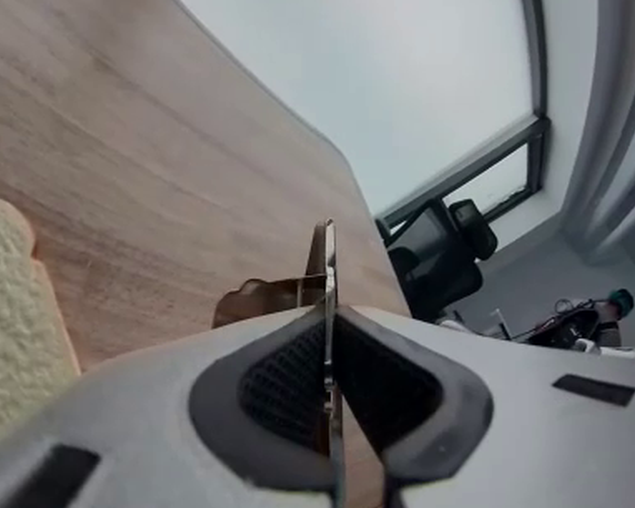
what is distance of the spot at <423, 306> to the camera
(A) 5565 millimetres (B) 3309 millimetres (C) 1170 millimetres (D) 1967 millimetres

C

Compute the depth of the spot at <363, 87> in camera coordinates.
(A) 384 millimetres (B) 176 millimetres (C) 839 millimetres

C

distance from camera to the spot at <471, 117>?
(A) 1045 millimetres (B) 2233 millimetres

A

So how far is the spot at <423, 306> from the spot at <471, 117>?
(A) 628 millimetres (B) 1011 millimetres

B

